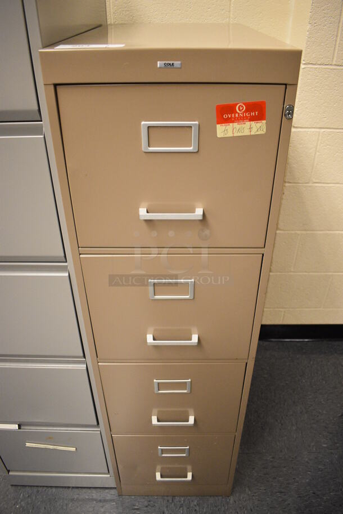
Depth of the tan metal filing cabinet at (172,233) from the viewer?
105.8 centimeters
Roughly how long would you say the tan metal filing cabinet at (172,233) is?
118.0 centimeters
